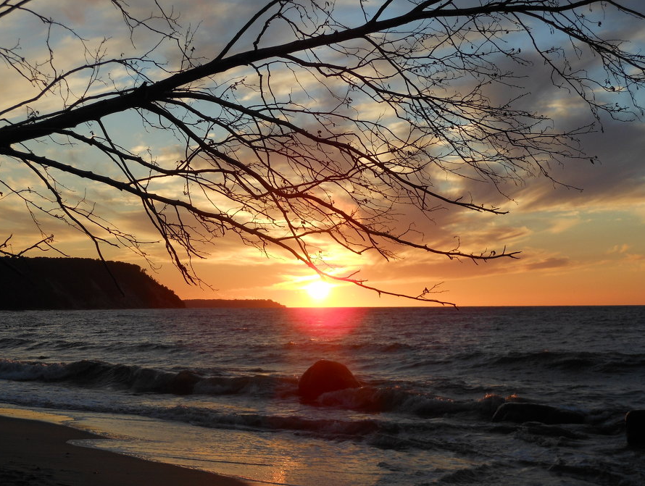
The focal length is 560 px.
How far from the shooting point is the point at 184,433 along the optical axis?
991cm

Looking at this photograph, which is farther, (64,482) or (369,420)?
(369,420)

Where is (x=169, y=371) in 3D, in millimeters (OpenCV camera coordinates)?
(-5262, 4450, 19162)

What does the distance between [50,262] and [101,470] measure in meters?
5.24

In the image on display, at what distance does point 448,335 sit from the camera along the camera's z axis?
133ft

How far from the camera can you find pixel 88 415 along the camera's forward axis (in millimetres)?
11772

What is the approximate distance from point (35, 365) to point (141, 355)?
757cm

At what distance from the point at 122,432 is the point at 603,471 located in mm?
7581

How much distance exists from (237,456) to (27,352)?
24.7 metres

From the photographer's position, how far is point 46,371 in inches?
794

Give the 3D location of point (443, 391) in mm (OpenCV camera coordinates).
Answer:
(3454, 4230, 15850)

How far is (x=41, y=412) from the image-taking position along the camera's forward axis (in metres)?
11.9

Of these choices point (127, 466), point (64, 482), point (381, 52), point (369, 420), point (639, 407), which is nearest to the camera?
point (381, 52)

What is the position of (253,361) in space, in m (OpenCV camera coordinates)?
(-3.16, 5.43, 25.42)

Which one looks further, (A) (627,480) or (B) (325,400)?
(B) (325,400)

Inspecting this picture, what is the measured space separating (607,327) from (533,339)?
38.7 ft

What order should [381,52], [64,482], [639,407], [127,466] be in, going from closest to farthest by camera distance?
[381,52] → [64,482] → [127,466] → [639,407]

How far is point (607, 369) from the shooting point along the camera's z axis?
20564 millimetres

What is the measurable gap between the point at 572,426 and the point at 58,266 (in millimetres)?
10802

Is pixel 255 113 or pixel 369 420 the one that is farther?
pixel 369 420

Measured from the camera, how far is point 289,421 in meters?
11.1

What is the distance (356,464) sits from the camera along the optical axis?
25.1 ft

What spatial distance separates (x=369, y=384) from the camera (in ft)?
53.6
